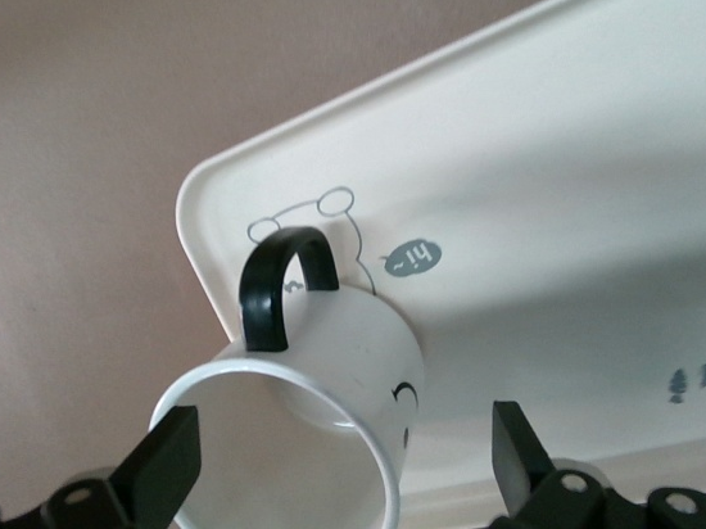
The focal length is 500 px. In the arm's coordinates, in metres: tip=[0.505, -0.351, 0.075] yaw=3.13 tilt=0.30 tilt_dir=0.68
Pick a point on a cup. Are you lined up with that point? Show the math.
Cup: at (349, 344)
Going straight down, the gripper lands at: (364, 381)
Error right in the image ≈ -0.008 m
Error up in the image ≈ 0.010 m
Image right, in the arm's axes = (cos(yaw), sin(yaw)) = (cos(3.13), sin(3.13)) = (-1.000, 0.012)
Image up, in the arm's axes = (-sin(yaw), cos(yaw)) = (-0.012, -1.000)
Move = error right × image right + error up × image up = -0.008 × (-1.000, 0.012) + 0.010 × (-0.012, -1.000) = (0.008, -0.010) m
Target = tip + move = (0.505, -0.351) + (0.008, -0.010) = (0.513, -0.361) m
Distance to move = √(0.008² + (-0.010)²) = 0.013 m
Lined up (within 0.02 m)? 0.013 < 0.02, so yes
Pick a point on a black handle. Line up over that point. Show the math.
Black handle: at (275, 285)
Going straight down, the gripper lands at: (364, 381)
Error right in the image ≈ -0.029 m
Error up in the image ≈ 0.038 m
Image right, in the arm's axes = (cos(yaw), sin(yaw)) = (cos(3.13), sin(3.13)) = (-1.000, 0.012)
Image up, in the arm's axes = (-sin(yaw), cos(yaw)) = (-0.012, -1.000)
Move = error right × image right + error up × image up = -0.029 × (-1.000, 0.012) + 0.038 × (-0.012, -1.000) = (0.029, -0.038) m
Target = tip + move = (0.505, -0.351) + (0.029, -0.038) = (0.534, -0.389) m
Distance to move = √(0.029² + (-0.038)²) = 0.048 m
Lined up to begin with (within 0.02 m)? 0.048 ≥ 0.02, so no
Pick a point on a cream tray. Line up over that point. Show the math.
Cream tray: at (582, 156)
Going straight down, the gripper lands at: (364, 381)
Error right in the image ≈ 0.077 m
Error up in the image ≈ 0.075 m
Image right, in the arm's axes = (cos(yaw), sin(yaw)) = (cos(3.13), sin(3.13)) = (-1.000, 0.012)
Image up, in the arm's axes = (-sin(yaw), cos(yaw)) = (-0.012, -1.000)
Move = error right × image right + error up × image up = 0.077 × (-1.000, 0.012) + 0.075 × (-0.012, -1.000) = (-0.078, -0.074) m
Target = tip + move = (0.505, -0.351) + (-0.078, -0.074) = (0.427, -0.425) m
Distance to move = √((-0.078)² + (-0.074)²) = 0.108 m
Lined up to begin with (within 0.02 m)? 0.108 ≥ 0.02, so no
